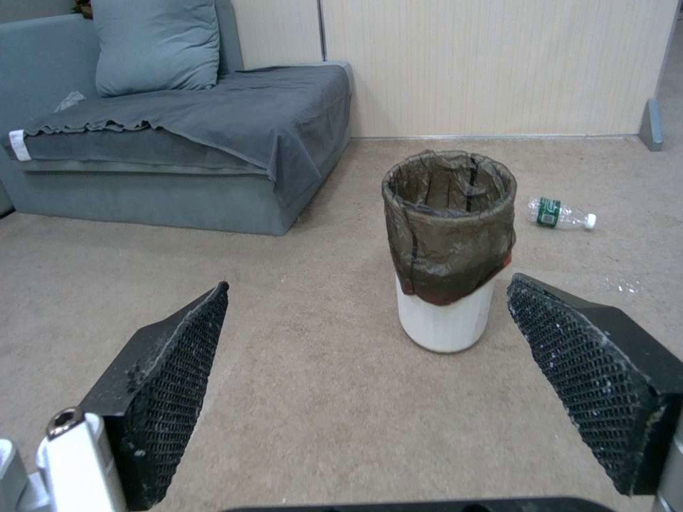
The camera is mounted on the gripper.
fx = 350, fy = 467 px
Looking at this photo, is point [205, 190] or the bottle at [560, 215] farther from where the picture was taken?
point [205, 190]
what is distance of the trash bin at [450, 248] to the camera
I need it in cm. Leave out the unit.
61.9
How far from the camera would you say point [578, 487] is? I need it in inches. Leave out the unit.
20.3
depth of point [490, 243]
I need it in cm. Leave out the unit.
61.7
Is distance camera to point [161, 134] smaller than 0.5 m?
No
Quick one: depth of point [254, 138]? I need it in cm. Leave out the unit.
102.3
